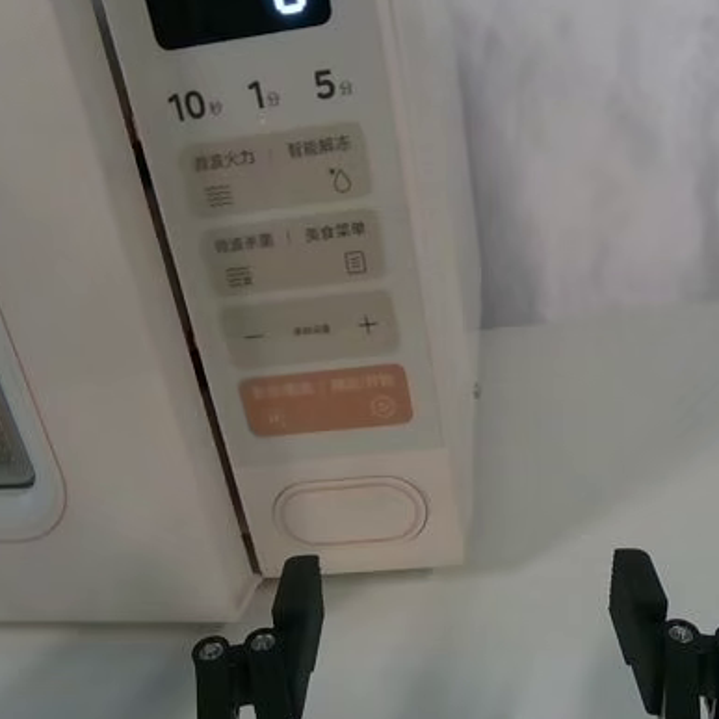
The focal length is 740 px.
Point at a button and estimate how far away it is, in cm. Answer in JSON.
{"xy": [353, 513], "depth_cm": 26.7}
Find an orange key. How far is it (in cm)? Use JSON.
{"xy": [322, 402], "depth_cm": 25.0}
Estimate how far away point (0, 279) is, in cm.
23.9
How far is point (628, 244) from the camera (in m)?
0.58
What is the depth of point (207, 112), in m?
0.22
